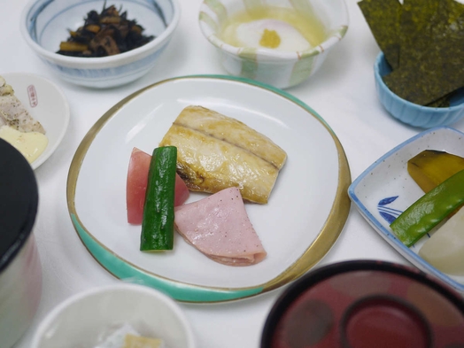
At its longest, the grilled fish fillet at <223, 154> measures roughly 3in.
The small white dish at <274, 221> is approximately 7in in width.
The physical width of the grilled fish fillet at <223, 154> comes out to 2in.
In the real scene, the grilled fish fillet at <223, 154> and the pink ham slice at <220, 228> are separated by 2in, point to point.
